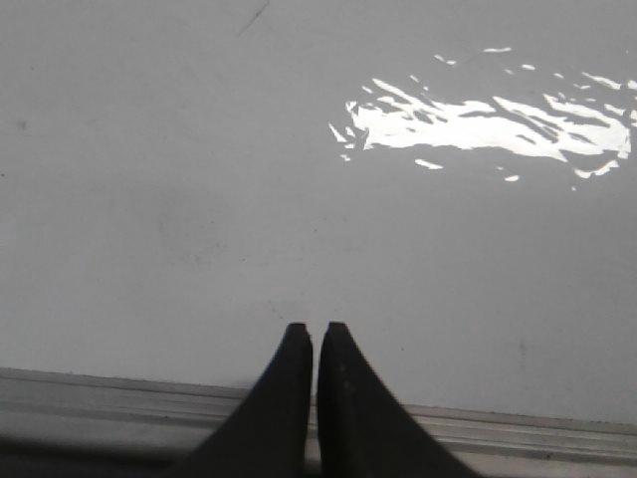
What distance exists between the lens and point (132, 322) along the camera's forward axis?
0.155 metres

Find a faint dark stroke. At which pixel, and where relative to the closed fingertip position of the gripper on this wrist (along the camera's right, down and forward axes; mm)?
[255,17], offset (-23, -106, 62)

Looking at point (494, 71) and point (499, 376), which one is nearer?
point (499, 376)

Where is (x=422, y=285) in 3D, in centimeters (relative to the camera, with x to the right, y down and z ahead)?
(3.4, 2.2, 16.1)

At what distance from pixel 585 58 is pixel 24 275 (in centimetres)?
20.5

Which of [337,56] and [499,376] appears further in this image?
[337,56]

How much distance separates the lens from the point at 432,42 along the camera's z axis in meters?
0.178

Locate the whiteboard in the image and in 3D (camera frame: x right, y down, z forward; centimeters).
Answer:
(199, 198), at (-4.0, -0.7, 16.4)

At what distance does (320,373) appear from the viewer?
10.3 cm

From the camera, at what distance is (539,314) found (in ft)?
0.524

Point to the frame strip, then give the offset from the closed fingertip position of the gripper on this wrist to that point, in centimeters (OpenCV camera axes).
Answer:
[558,429], offset (7.4, 3.1, 3.6)

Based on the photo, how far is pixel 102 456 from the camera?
0.136 metres

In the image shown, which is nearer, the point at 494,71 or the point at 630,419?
the point at 630,419

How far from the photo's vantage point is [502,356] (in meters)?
0.157

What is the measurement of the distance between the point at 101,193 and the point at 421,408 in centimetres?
12.4

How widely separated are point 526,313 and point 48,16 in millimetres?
193

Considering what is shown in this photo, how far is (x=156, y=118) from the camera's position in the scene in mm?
170

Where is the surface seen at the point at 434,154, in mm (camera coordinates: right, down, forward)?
(40, -22, 170)

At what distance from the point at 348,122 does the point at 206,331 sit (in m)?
0.084

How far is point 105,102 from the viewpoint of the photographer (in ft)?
0.558
